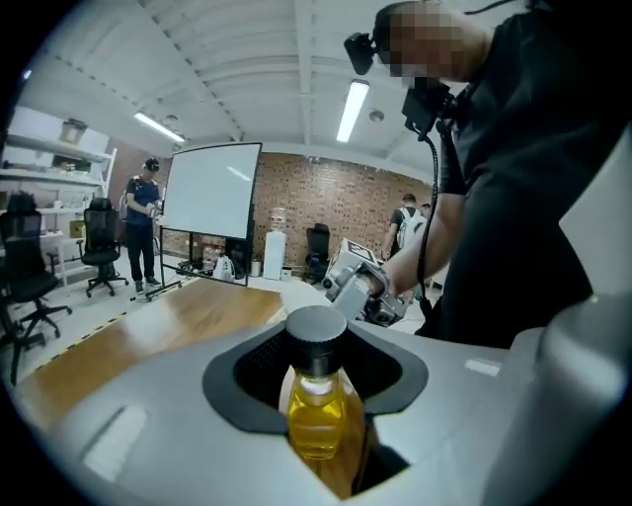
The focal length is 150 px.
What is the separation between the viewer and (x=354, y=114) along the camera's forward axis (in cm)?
143.4

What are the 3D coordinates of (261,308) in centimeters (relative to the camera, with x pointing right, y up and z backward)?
(-16.5, -17.8, -41.7)

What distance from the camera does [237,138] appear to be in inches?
100.20

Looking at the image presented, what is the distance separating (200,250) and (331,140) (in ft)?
11.910

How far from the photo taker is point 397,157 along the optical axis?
2.880 metres

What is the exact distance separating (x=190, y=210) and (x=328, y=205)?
2292 millimetres

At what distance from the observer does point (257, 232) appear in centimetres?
281.1

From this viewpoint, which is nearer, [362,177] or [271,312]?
[271,312]

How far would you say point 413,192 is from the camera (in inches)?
116.97

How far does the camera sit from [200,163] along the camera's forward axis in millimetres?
1117

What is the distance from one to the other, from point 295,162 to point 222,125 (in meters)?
1.632

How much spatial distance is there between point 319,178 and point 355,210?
3.142 ft

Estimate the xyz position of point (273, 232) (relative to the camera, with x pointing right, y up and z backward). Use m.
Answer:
(-0.744, 0.297, -2.518)

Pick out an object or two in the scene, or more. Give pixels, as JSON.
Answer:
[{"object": "bottle", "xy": [317, 409]}]

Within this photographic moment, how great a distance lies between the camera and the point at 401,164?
2.924 metres

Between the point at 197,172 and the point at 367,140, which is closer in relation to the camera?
the point at 197,172

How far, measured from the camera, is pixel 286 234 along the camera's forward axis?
2848 mm

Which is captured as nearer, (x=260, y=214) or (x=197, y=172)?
(x=197, y=172)
